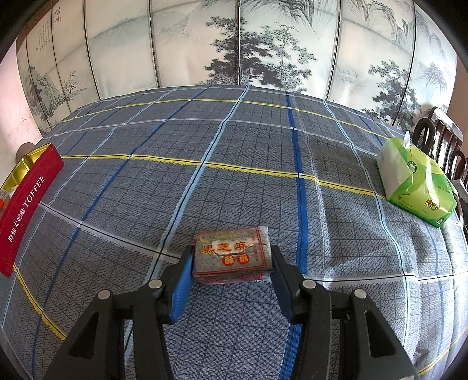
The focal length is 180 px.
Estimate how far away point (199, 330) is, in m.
0.09
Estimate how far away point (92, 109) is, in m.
0.42
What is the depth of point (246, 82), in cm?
76.3
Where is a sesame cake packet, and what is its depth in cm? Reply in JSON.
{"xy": [237, 255], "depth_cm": 10.3}
